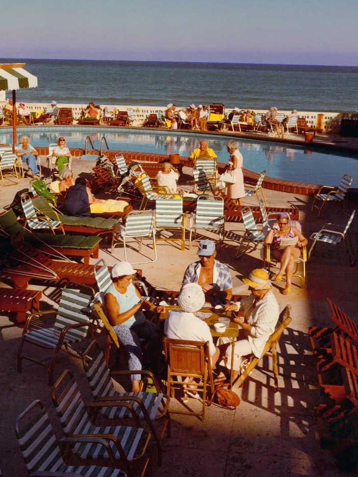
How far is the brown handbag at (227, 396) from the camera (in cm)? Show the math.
Opposite edges: (213, 398), (239, 398)
True size ~ 21.1 cm
Apparent size = 239 - 213 = 26 px
Focal length ~ 580 px
Depth = focal length * true size / apparent size = 580 * 21.1 / 26 = 470.7 cm
